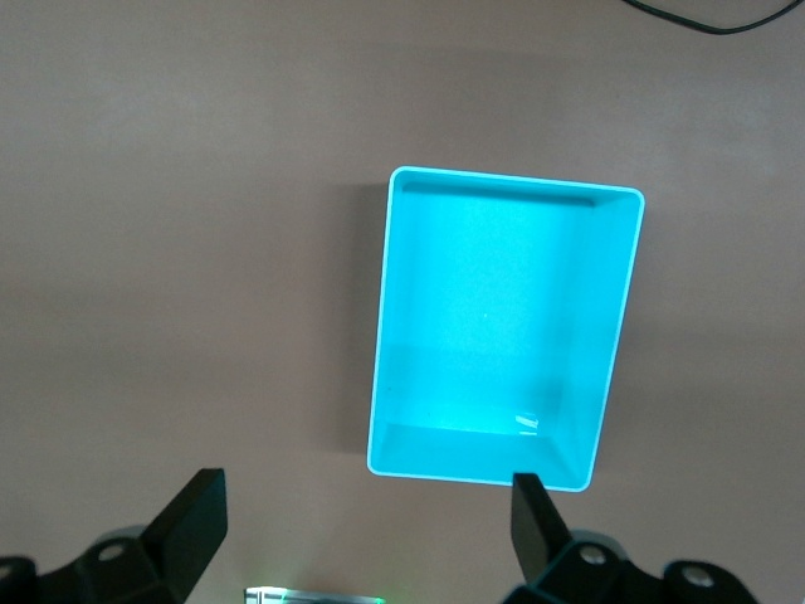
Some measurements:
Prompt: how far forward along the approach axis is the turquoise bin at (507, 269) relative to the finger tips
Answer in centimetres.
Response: 38.8 centimetres

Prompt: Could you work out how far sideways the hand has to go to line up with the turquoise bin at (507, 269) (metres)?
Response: right: 0.128 metres

